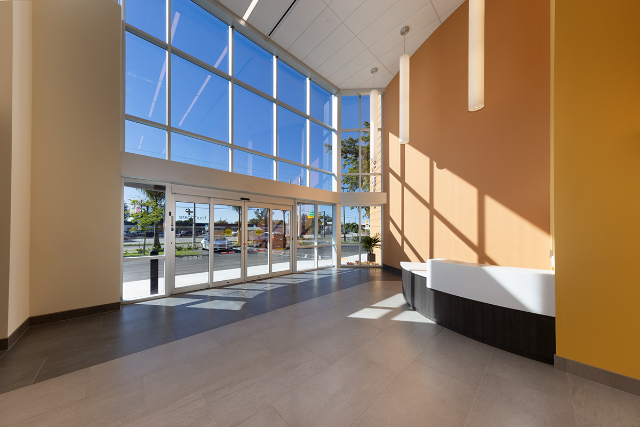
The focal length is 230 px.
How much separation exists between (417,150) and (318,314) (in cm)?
548

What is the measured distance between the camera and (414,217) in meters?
7.22

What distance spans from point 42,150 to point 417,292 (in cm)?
674

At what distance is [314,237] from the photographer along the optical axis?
867 centimetres

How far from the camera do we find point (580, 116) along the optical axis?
2.55m

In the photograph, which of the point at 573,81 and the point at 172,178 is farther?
the point at 172,178

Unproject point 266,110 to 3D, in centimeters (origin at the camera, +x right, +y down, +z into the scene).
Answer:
(-171, -329, 749)

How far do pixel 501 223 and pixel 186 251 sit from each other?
6831 mm

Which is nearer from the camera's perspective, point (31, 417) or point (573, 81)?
point (31, 417)

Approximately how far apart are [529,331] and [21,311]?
685 cm

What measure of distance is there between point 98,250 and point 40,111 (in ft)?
7.82

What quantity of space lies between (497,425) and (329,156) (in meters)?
8.49

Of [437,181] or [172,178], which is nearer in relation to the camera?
[172,178]

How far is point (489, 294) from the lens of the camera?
3172 mm

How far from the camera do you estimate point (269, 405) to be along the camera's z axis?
2041 mm

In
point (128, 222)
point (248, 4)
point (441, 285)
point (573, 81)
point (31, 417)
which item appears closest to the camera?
point (31, 417)

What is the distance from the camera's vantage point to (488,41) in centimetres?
481

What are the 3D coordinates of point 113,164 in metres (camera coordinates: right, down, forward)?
(-3.78, -0.91, 4.31)

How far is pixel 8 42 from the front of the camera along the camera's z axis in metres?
3.07

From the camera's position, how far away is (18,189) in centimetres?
326

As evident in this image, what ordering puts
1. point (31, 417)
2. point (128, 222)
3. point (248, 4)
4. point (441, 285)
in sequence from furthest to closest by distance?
point (248, 4) > point (128, 222) > point (441, 285) > point (31, 417)

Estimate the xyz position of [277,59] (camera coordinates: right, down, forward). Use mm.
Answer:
(-1423, -5101, 7789)

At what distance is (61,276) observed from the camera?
3871 mm
